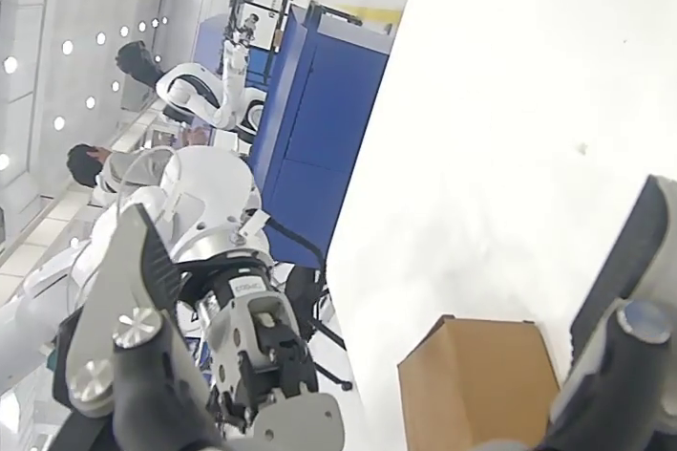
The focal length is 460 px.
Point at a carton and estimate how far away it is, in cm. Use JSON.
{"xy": [477, 380], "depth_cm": 28.6}
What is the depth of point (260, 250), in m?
0.36
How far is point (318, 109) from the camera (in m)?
1.12
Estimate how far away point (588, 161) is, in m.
0.33
